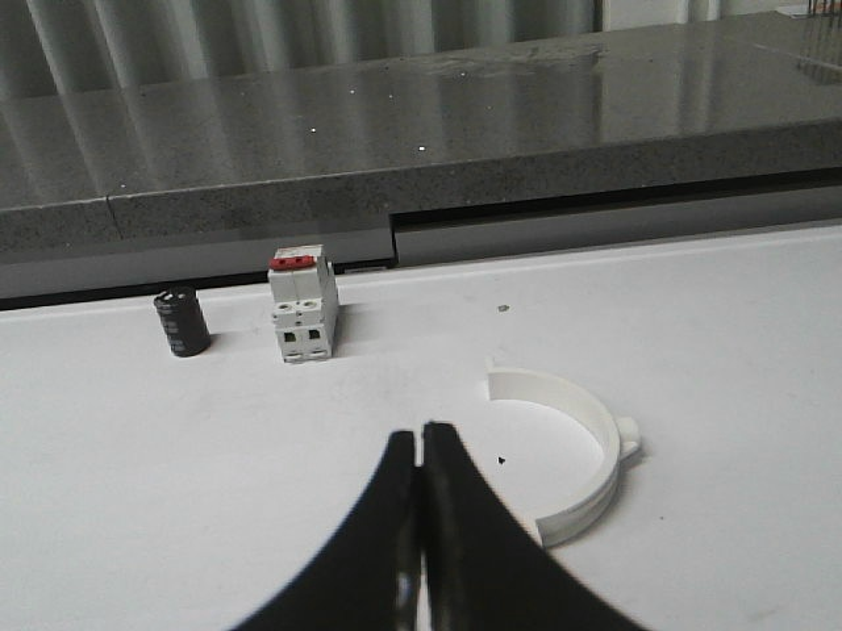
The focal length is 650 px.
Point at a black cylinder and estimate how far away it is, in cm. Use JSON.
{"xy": [176, 305], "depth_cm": 47.5}
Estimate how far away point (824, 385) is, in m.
0.389
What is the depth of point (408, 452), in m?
0.102
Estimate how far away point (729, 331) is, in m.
0.448
